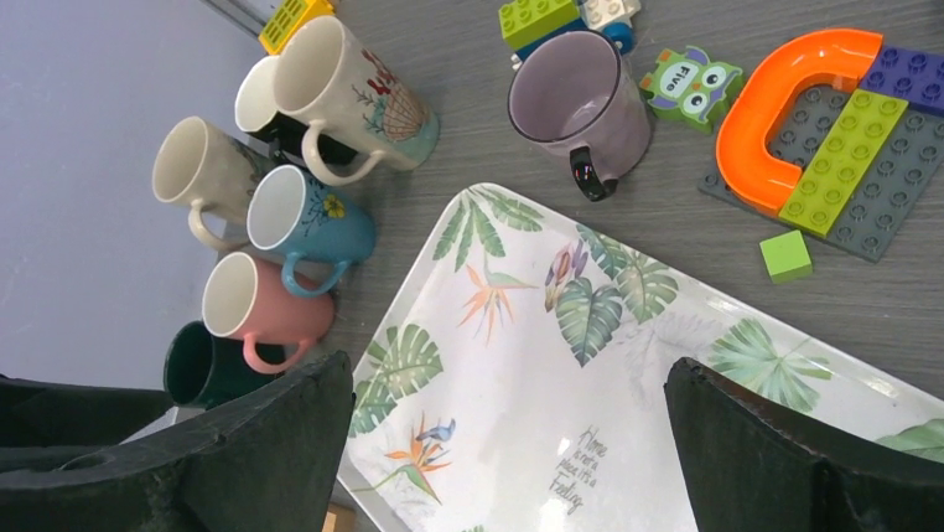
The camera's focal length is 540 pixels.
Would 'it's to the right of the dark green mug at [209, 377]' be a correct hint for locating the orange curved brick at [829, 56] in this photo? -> Yes.
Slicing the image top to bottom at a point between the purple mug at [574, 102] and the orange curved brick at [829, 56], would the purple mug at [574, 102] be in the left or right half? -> Left.
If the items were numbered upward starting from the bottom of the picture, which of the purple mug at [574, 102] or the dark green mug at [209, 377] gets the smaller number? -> The dark green mug.
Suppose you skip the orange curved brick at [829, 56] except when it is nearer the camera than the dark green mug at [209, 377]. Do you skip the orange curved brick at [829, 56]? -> No.
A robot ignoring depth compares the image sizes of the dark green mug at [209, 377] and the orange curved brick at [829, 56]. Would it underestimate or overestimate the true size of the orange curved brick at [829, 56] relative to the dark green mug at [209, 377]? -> Overestimate.
